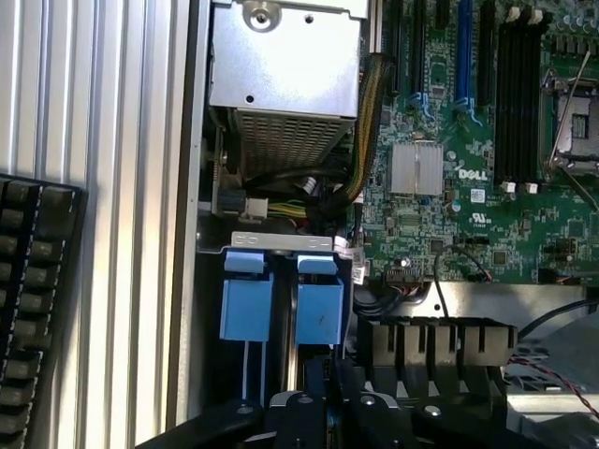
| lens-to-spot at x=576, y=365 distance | 258 millimetres. |
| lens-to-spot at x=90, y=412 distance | 301 millimetres. |
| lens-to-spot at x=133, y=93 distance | 308 millimetres. |
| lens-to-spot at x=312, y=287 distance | 160 millimetres. |
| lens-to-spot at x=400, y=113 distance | 307 millimetres. |
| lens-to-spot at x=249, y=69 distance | 150 millimetres. |
